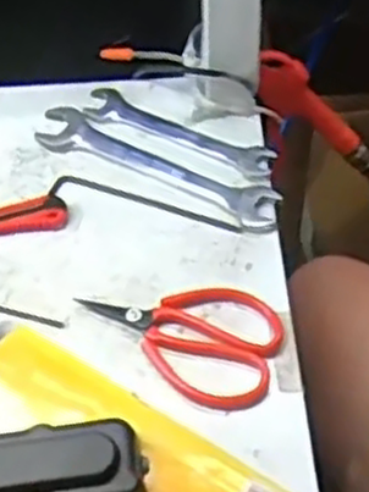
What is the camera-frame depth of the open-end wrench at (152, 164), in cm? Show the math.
Opposite edges: (37, 132), (273, 223)
Physical span across the view ≈ 18.7 cm
Apparent span = sqrt((273 - 37)^2 + (223 - 132)^2) = 253 px
Focal length ≈ 900 px
Depth = focal length * physical span / apparent span = 900 * 18.7 / 253 = 66.5 cm
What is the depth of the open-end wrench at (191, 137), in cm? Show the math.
Opposite edges: (93, 97), (271, 166)
Physical span across the view ≈ 14.6 cm
Apparent span = sqrt((271 - 93)^2 + (166 - 97)^2) = 191 px
Depth = focal length * physical span / apparent span = 900 * 14.6 / 191 = 68.8 cm
